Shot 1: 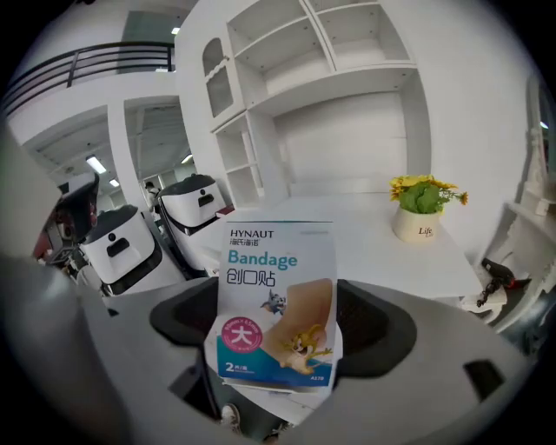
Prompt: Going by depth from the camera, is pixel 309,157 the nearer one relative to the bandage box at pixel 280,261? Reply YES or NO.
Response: NO

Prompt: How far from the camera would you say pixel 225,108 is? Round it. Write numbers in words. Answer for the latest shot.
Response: Twenty-one inches

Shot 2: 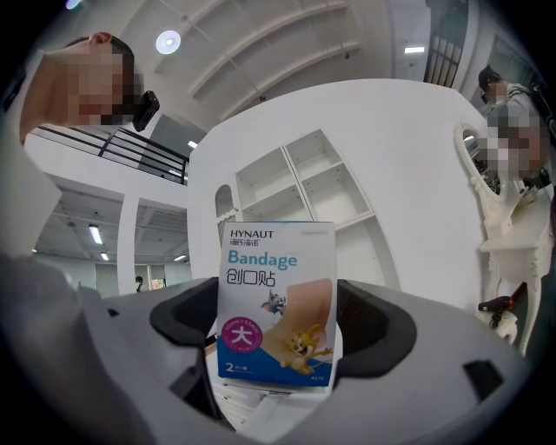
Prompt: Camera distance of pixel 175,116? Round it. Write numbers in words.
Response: Ninety-two inches

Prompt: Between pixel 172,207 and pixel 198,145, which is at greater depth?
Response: Pixel 198,145

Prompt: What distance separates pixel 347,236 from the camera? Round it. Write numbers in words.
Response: Thirty-one inches

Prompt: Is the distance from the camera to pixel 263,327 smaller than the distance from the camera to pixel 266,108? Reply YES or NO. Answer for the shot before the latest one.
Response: YES

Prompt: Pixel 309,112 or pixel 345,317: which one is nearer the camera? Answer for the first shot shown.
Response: Pixel 345,317

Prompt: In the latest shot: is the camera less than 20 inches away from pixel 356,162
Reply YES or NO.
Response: NO

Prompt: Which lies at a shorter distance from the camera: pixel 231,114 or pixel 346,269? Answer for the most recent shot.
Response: Pixel 346,269

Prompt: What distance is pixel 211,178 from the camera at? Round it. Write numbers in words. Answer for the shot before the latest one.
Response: Forty-seven inches

